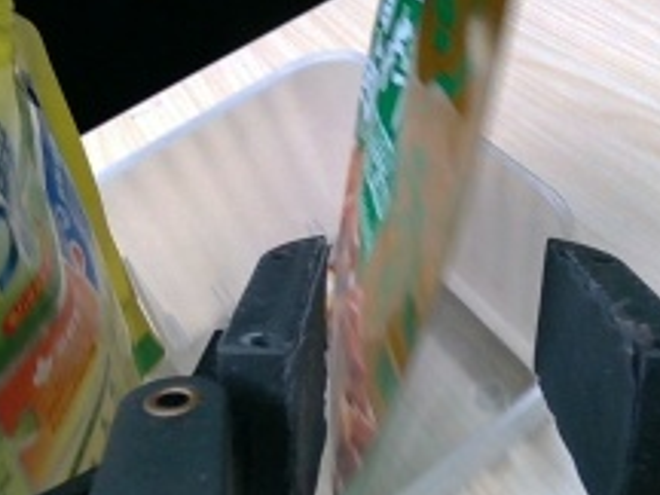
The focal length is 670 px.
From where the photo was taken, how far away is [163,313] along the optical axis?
285mm

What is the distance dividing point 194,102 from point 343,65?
184mm

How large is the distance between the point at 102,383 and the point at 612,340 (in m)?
0.151

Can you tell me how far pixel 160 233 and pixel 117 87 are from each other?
670mm

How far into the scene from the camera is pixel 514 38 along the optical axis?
37.5 cm

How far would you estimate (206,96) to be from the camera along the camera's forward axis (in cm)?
41.2

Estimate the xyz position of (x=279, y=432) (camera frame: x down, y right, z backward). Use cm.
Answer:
(2.0, -0.5, -7.3)

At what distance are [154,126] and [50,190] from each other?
0.240 metres

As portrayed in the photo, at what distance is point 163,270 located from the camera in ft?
0.901

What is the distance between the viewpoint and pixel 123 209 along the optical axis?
0.251 m

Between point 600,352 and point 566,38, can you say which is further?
point 566,38

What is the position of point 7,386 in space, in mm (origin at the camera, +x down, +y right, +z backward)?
(29, -68, -145)

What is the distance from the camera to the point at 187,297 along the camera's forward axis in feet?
0.946

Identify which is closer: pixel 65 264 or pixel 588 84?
pixel 65 264

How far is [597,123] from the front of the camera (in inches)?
12.61

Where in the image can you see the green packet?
(410, 181)

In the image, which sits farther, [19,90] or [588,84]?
[588,84]

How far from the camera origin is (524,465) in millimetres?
232
